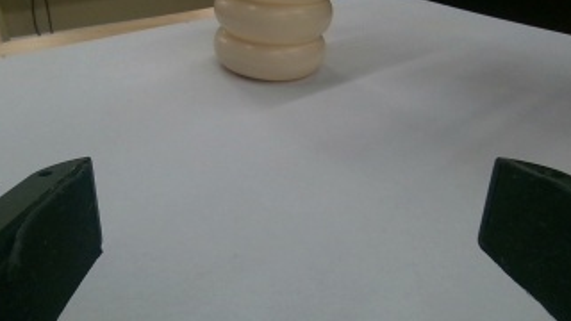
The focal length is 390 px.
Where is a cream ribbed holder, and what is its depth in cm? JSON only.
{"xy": [272, 6], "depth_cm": 30.1}
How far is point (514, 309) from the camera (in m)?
0.17
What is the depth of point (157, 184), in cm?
22.1
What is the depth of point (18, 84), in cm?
31.1
